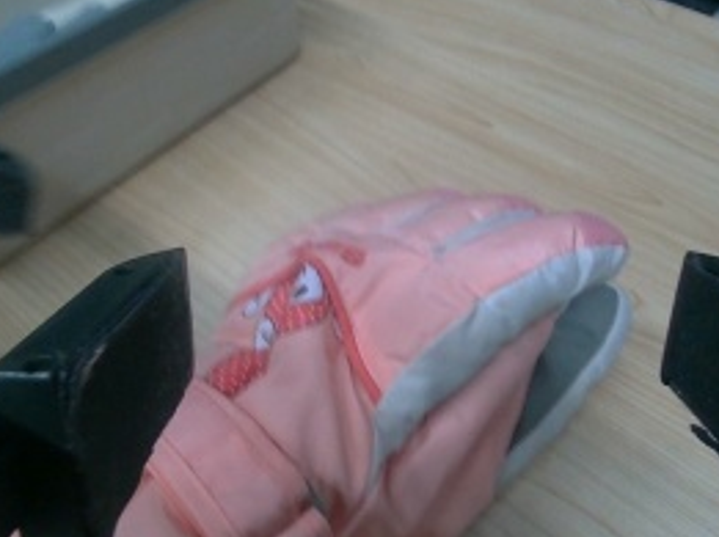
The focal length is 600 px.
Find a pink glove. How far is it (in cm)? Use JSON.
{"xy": [359, 422], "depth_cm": 14.7}
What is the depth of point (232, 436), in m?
0.142
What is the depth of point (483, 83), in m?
0.361
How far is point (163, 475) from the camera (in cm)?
13.6
